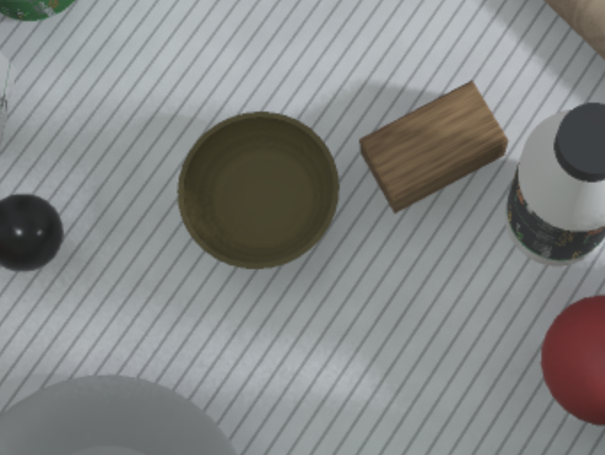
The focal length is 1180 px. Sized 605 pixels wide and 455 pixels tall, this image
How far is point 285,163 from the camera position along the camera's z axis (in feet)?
2.023

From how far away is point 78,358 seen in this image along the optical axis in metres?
0.608

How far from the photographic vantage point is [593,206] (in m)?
0.494

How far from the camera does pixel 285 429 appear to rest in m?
0.591

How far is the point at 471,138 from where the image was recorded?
58.4 cm

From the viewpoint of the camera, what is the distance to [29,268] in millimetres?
597

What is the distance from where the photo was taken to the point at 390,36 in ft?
2.073

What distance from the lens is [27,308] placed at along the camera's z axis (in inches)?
24.28
